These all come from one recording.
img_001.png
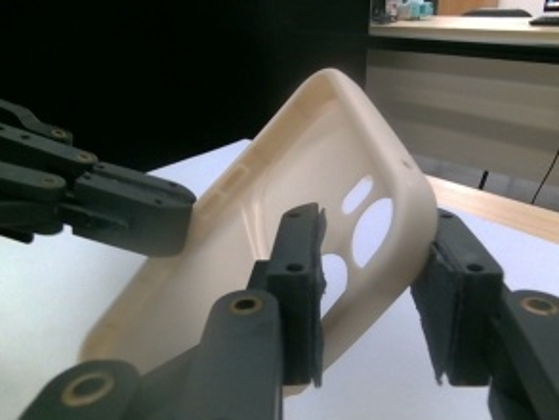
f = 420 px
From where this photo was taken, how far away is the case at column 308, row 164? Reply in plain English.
Seen from the camera, the case at column 308, row 164 lies at a depth of 18.2 cm.
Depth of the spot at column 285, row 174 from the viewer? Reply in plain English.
The depth of the spot at column 285, row 174 is 19.3 cm.
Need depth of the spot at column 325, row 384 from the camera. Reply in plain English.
The photo places the spot at column 325, row 384 at a depth of 24.8 cm.
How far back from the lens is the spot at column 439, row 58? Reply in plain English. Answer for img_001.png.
Measured from the camera, the spot at column 439, row 58 is 144.2 cm away.
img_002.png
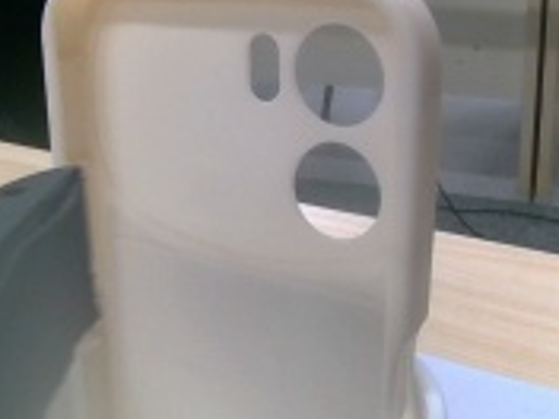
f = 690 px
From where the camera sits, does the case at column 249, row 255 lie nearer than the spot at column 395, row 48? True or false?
False.
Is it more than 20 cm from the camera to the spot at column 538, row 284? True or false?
True.
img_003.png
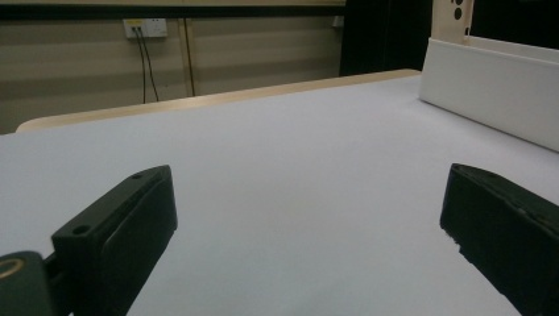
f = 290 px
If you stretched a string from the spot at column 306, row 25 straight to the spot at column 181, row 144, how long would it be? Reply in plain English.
The direct distance between the spot at column 306, row 25 and the spot at column 181, row 144 works out to 155.0 cm.
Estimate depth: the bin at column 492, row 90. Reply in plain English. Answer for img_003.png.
In camera coordinates, the bin at column 492, row 90 has a depth of 36.8 cm.
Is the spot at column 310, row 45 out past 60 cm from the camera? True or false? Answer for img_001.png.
True.
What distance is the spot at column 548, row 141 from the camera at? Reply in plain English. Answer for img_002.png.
The z-distance from the camera to the spot at column 548, row 141 is 136.0 cm.
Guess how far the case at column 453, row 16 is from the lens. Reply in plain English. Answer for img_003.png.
The scene depth at the case at column 453, row 16 is 44.0 cm.
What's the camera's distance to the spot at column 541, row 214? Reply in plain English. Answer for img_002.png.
In camera coordinates, the spot at column 541, row 214 has a depth of 143.2 cm.
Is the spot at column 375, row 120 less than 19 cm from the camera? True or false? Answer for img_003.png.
False.
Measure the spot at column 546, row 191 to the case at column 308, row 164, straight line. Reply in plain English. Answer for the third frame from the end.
A string stretched from the spot at column 546, row 191 to the case at column 308, row 164 would measure 146.9 cm.
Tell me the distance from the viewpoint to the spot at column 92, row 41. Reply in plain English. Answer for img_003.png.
The camera sees the spot at column 92, row 41 at a depth of 117.2 cm.
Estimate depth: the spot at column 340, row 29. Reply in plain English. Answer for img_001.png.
The range from the camera to the spot at column 340, row 29 is 132.5 cm.
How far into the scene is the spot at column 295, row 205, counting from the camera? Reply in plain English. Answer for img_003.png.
Measured from the camera, the spot at column 295, row 205 is 24.1 cm away.
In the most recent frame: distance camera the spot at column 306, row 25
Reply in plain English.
The camera sees the spot at column 306, row 25 at a depth of 164.8 cm.
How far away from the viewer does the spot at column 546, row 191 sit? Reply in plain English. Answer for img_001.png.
The scene depth at the spot at column 546, row 191 is 133.2 cm.
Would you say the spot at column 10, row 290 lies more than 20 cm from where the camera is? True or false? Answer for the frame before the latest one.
False.
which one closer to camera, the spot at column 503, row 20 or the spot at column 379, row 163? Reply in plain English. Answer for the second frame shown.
Looking at the spot at column 503, row 20 and the spot at column 379, row 163, the camera sits closer to the spot at column 379, row 163.
